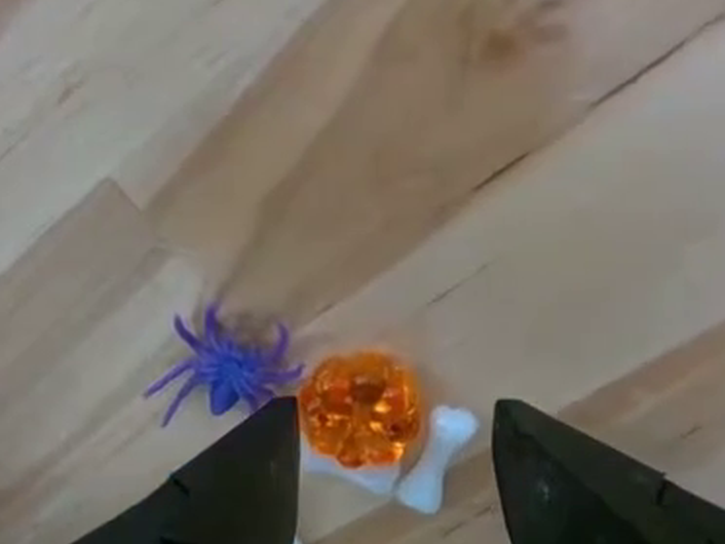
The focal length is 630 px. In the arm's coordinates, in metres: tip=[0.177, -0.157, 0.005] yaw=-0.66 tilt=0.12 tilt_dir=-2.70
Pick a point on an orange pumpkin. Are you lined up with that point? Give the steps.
Orange pumpkin: pixel (361, 408)
Going straight down, the gripper lands at: (397, 388)
Error right in the image ≈ -0.007 m
Error up in the image ≈ -0.004 m
Image right, in the arm's axes = (cos(yaw), sin(yaw)) = (cos(-0.66), sin(-0.66)) = (0.790, -0.613)
Image up, in the arm's axes = (-sin(yaw), cos(yaw)) = (0.613, 0.790)
Move = error right × image right + error up × image up = -0.007 × (0.790, -0.613) + (-0.004) × (0.613, 0.790) = (-0.008, 0.001) m
New position = tip + move = (0.177, -0.157) + (-0.008, 0.001) = (0.169, -0.156) m
Length of the move = √((-0.008)² + 0.001²) = 0.008 m
Lined up (within 0.02 m)? 0.008 < 0.02, so yes
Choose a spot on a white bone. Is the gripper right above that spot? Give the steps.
White bone: pixel (429, 463)
Going straight down, the gripper lands at: (397, 388)
Error right in the image ≈ 0.007 m
Error up in the image ≈ -0.022 m
Image right, in the arm's axes = (cos(yaw), sin(yaw)) = (cos(-0.66), sin(-0.66)) = (0.790, -0.613)
Image up, in the arm's axes = (-sin(yaw), cos(yaw)) = (0.613, 0.790)
Move = error right × image right + error up × image up = 0.007 × (0.790, -0.613) + (-0.022) × (0.613, 0.790) = (-0.008, -0.022) m
New position = tip + move = (0.177, -0.157) + (-0.008, -0.022) = (0.169, -0.179) m
Length of the move = √((-0.008)² + (-0.022)²) = 0.023 m
Lined up (within 0.02 m)? 0.023 ≥ 0.02, so no
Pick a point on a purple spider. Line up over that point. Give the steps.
Purple spider: pixel (223, 367)
Going straight down, the gripper lands at: (397, 388)
Error right in the image ≈ -0.035 m
Error up in the image ≈ 0.001 m
Image right, in the arm's axes = (cos(yaw), sin(yaw)) = (cos(-0.66), sin(-0.66)) = (0.790, -0.613)
Image up, in the arm's axes = (-sin(yaw), cos(yaw)) = (0.613, 0.790)
Move = error right × image right + error up × image up = -0.035 × (0.790, -0.613) + 0.001 × (0.613, 0.790) = (-0.027, 0.022) m
New position = tip + move = (0.177, -0.157) + (-0.027, 0.022) = (0.150, -0.135) m
Length of the move = √((-0.027)² + 0.022²) = 0.035 m
Already lined up (within 0.02 m)? 0.035 ≥ 0.02, so no
